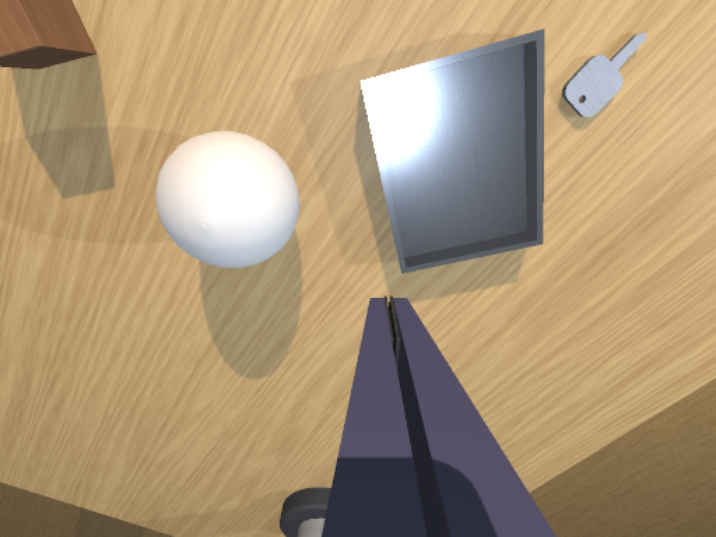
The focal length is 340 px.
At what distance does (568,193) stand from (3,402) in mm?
501

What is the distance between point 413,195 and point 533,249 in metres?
0.095

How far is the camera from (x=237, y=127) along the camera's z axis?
0.199 m

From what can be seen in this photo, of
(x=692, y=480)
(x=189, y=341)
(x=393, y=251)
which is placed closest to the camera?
(x=393, y=251)

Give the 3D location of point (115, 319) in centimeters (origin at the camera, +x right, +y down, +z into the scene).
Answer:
(-19.1, 4.0, 26.5)

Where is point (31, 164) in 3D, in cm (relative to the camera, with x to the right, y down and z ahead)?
(-20.4, -6.5, 21.0)

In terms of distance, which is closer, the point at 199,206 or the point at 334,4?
the point at 199,206

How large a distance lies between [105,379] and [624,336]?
0.437 meters

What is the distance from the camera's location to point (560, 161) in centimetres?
20.6

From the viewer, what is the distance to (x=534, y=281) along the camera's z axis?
0.806 ft

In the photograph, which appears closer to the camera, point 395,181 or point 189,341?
point 395,181

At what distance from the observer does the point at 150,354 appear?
282 mm

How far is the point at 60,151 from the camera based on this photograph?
0.207 metres

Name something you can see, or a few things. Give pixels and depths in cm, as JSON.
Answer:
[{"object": "tray", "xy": [462, 151], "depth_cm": 20.1}, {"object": "ball", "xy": [227, 199], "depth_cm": 14.9}, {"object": "cube", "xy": [41, 34], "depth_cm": 15.1}, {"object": "key", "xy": [599, 80], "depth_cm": 18.3}]

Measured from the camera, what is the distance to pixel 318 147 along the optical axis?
204 mm

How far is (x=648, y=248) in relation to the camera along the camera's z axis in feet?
0.762

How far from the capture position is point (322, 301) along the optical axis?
10.05 inches

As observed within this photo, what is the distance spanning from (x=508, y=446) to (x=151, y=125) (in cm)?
39.9
